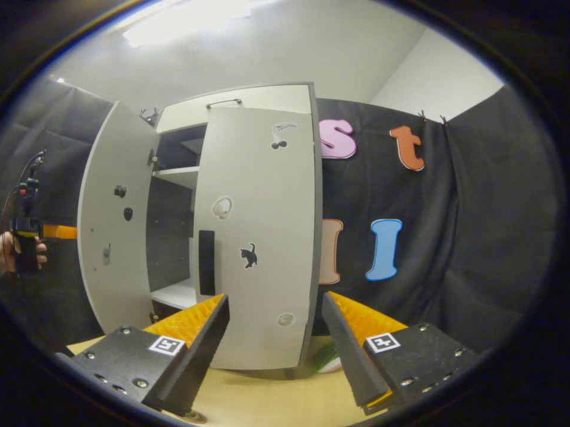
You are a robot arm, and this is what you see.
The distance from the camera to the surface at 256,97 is 49.3 centimetres.
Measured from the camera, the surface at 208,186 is 42.7 centimetres away.
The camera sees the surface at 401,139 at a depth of 78.6 centimetres.
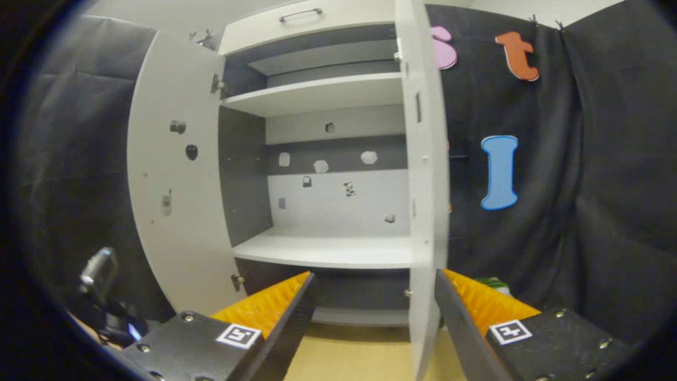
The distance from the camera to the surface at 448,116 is 76.2 centimetres.
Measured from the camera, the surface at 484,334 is 6.8 centimetres away.
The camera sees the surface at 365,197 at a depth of 78.7 centimetres.
